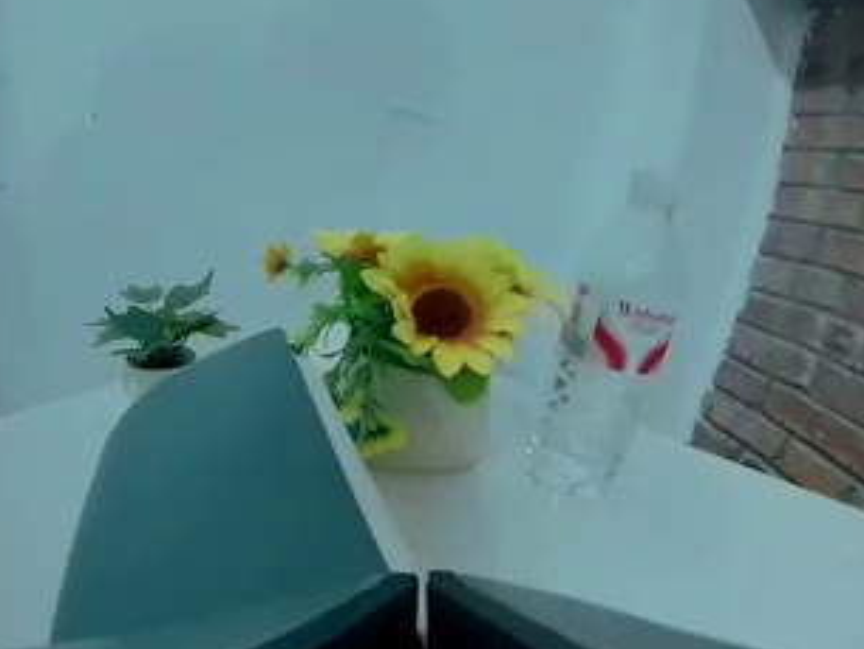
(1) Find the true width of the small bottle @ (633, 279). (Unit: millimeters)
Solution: 62 millimetres
